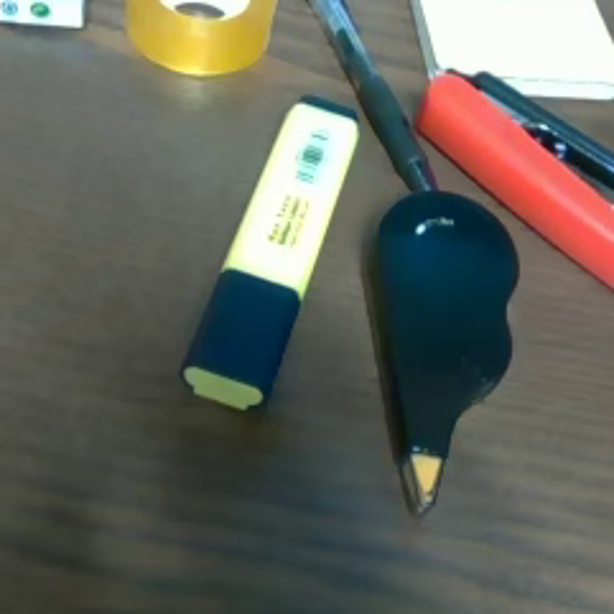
the yellow highlighter width, estimated (inches)	0.9
camera range to the yellow highlighter (inches)	8.5
